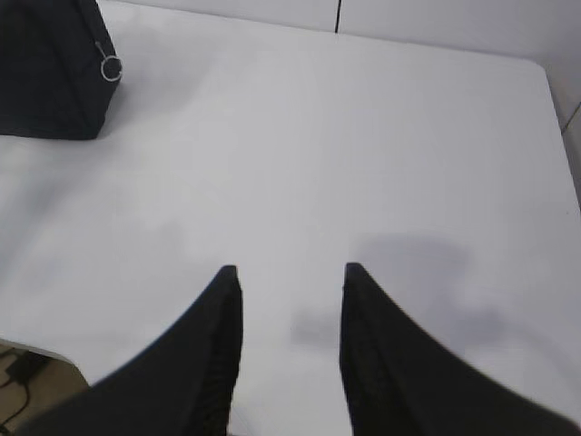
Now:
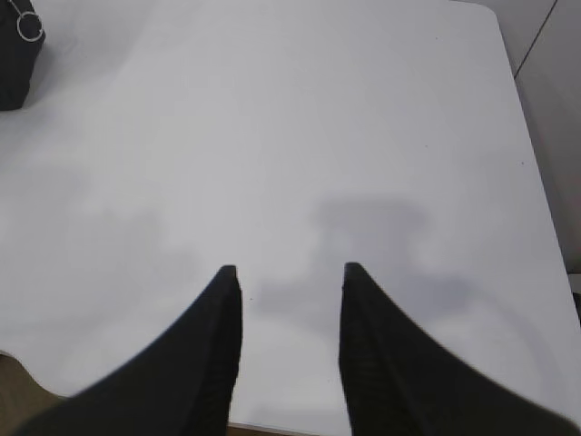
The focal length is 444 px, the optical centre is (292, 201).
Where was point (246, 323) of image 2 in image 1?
[283, 352]
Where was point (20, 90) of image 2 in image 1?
[97, 122]
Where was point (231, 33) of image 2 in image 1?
[287, 78]
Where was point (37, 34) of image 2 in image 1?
[116, 75]
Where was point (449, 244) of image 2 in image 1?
[487, 292]
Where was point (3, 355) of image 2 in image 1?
[59, 360]
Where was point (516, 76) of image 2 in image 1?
[564, 130]
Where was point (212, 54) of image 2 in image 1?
[268, 98]
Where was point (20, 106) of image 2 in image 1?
[94, 137]
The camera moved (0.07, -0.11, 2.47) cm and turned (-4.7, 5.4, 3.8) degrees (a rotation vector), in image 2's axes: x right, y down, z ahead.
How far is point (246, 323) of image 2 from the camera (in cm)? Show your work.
Same point in image 1: (283, 352)
Lens distortion: small
Without the rotation = (283, 352) rotated by (4.7, -5.4, -3.8) degrees = (250, 315)
Shift in y = 315 - 323 = -8 px, too small to triangulate
Depth ≈ 35.2 cm
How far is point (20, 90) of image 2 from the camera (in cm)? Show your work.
Same point in image 1: (97, 122)
Lens distortion: small
Without the rotation = (97, 122) rotated by (4.7, -5.4, -3.8) degrees = (34, 94)
Shift in x = 34 - 20 = 14 px
Pixels from centre = 34 - 292 = -258 px
Depth = (focal length × move right - pixels from centre × move ahead) / shift = (444 × 0.07 - (-258) × 2.47) / 14 = (31.08 - (-637.26)) / 14 = 668.34 / 14 = 47.7 cm
